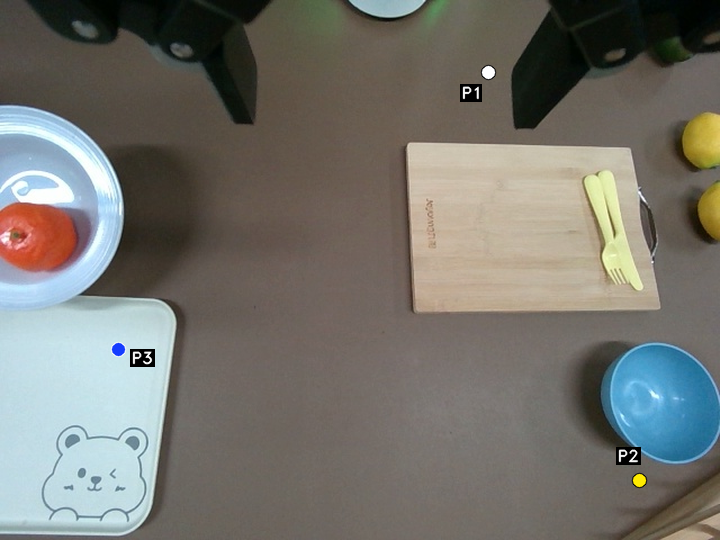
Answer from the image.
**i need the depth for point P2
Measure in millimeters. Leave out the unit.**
532

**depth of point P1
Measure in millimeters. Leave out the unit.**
658

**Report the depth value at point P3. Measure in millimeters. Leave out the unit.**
533

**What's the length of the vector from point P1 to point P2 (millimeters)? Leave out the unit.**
591

